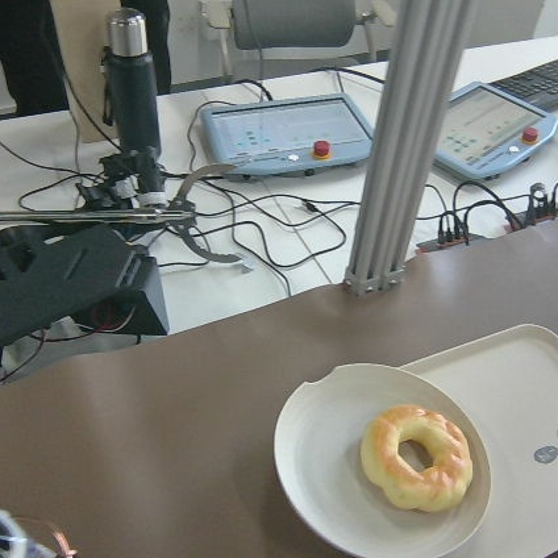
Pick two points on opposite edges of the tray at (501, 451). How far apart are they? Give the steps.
Actual span: about 21.9 cm
Endpoints: (446, 351), (555, 550)
Span in the image = sqrt((555 - 446)^2 + (550 - 351)^2) = 227 px
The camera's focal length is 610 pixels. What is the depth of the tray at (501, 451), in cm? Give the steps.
Depth = focal length * actual span / span in the image = 610 * 21.9 / 227 = 58.9 cm
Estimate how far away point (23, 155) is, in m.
1.02
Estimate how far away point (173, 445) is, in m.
0.57
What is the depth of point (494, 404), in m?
0.63
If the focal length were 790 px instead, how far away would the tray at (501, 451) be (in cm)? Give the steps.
Depth = focal length * actual span / span in the image = 790 * 21.9 / 227 = 76.2 cm
